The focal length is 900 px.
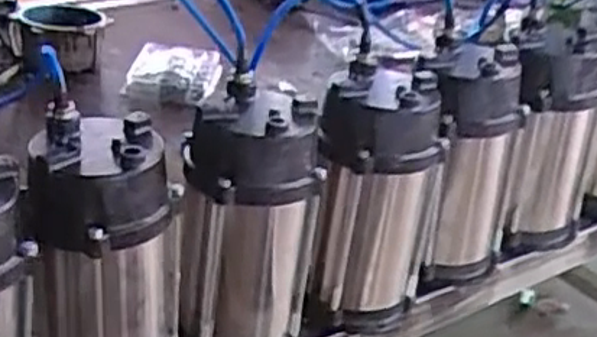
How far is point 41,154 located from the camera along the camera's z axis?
68.9 centimetres

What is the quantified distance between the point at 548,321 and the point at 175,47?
1.224 m

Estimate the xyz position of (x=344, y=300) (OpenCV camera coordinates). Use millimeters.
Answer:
(46, 134, 924)

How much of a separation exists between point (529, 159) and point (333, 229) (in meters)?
0.282

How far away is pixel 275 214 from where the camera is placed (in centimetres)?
79.2

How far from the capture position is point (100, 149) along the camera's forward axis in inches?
27.66

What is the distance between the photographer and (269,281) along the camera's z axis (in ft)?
2.760

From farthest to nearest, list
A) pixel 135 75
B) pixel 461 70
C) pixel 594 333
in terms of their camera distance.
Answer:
pixel 594 333
pixel 135 75
pixel 461 70

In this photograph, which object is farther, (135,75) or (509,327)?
(509,327)

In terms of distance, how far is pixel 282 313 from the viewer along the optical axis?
34.03 inches

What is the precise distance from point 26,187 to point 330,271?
0.339m

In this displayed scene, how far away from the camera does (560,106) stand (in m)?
1.009

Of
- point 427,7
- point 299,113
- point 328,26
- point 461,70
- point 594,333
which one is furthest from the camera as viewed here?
point 594,333

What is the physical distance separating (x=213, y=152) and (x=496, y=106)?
0.321 m

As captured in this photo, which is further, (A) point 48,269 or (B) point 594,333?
(B) point 594,333

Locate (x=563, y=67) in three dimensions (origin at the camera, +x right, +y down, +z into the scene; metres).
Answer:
(0.281, -0.108, 0.994)

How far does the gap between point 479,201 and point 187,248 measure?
0.355 metres

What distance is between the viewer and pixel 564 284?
2.223 metres

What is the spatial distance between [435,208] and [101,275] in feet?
1.203

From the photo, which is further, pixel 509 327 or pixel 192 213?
pixel 509 327

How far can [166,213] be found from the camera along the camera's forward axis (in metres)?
0.735

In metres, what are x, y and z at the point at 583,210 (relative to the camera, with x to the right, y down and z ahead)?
(0.347, 0.051, 1.144)

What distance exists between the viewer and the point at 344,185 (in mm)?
862
